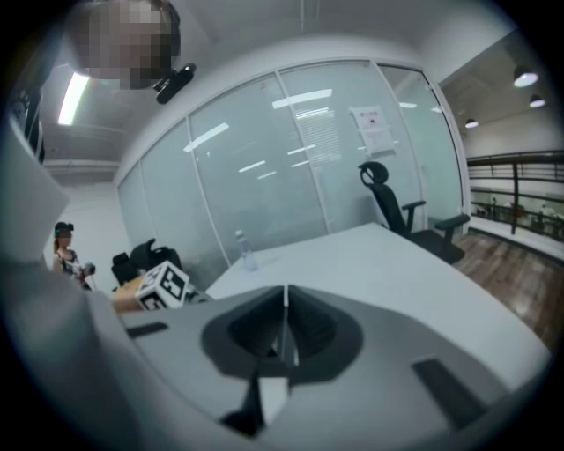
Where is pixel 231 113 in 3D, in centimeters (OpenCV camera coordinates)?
(-53.1, -107.3, 102.8)

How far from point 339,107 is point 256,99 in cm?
77.0

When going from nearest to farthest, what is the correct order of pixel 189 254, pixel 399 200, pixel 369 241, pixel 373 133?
pixel 369 241
pixel 373 133
pixel 399 200
pixel 189 254

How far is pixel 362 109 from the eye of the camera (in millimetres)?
888

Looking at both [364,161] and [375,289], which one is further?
[364,161]

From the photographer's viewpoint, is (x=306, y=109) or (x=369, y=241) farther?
(x=306, y=109)

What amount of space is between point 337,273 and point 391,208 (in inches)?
20.29

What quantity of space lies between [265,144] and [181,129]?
43.25 inches

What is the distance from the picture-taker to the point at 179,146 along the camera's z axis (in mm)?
1154

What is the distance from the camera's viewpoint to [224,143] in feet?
3.60

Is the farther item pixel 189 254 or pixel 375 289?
pixel 189 254

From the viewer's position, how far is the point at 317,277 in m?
0.48

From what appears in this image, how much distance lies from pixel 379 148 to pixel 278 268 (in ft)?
4.22

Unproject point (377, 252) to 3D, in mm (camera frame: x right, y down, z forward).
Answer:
(386, 125, 486)

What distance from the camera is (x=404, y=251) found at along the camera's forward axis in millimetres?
409

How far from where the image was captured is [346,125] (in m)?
0.95

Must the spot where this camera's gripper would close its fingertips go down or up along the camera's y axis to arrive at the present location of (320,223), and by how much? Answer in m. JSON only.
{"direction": "up", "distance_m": 0.048}

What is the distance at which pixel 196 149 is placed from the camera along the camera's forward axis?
113.8 centimetres

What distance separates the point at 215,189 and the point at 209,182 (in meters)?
0.10

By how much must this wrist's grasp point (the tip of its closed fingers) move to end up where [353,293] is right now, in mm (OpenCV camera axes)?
(207, 156, 231)

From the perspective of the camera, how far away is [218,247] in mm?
1321

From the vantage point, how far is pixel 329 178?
106.3 cm

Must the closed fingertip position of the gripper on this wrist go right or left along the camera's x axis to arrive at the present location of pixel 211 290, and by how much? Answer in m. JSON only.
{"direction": "left", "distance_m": 0.371}

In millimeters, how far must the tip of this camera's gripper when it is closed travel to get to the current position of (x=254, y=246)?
1207

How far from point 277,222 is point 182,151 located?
1332mm

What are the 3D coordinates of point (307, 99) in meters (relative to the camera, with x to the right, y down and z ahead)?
(0.201, -1.106, 0.934)

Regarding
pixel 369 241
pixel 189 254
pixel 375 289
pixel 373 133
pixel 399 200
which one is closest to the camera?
pixel 375 289
